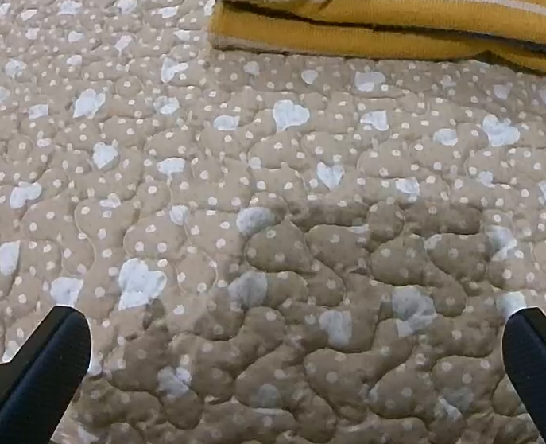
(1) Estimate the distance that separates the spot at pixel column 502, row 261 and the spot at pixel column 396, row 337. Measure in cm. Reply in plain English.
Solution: The straight-line distance between the spot at pixel column 502, row 261 and the spot at pixel column 396, row 337 is 5.2 cm.
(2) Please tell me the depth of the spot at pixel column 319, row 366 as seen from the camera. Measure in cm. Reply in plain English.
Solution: The distance from the camera to the spot at pixel column 319, row 366 is 15.9 cm.
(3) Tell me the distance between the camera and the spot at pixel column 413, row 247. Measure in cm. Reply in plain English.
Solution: The distance between the lens and the spot at pixel column 413, row 247 is 17.7 cm.
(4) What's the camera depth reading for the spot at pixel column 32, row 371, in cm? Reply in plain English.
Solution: Along the camera's viewing axis, the spot at pixel column 32, row 371 is 9.0 cm out.
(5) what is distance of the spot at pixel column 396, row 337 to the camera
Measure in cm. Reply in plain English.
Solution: From the lens, the spot at pixel column 396, row 337 is about 16.3 cm away.
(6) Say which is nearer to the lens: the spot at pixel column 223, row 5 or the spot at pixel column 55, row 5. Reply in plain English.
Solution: The spot at pixel column 223, row 5 and the spot at pixel column 55, row 5 differ in depth, and the closer of them is the spot at pixel column 223, row 5.
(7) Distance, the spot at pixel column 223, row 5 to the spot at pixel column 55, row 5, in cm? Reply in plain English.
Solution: The vector from the spot at pixel column 223, row 5 to the spot at pixel column 55, row 5 has a length of 12.8 cm.
